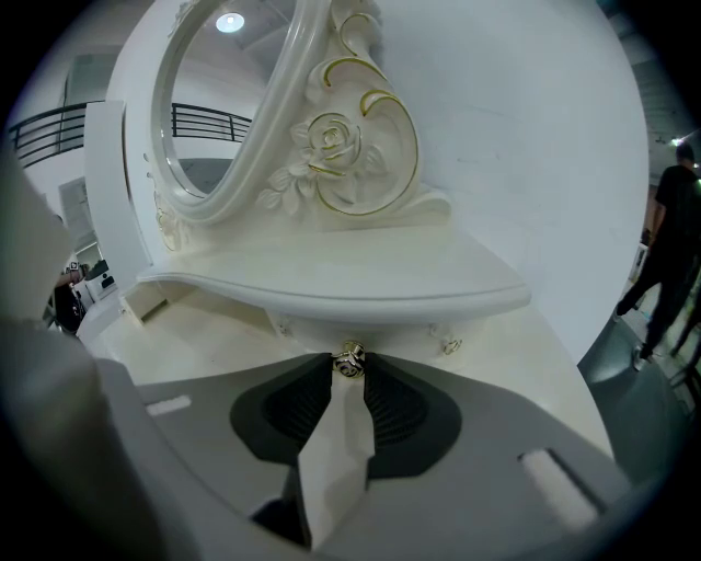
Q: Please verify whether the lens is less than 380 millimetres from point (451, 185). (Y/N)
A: Y
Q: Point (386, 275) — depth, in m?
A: ~0.09 metres
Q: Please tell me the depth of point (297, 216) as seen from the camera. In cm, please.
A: ~21 centimetres
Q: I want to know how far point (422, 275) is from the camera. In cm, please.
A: ~9 centimetres
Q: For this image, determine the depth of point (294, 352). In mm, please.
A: ~164 millimetres
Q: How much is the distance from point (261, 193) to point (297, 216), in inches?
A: ~3 inches
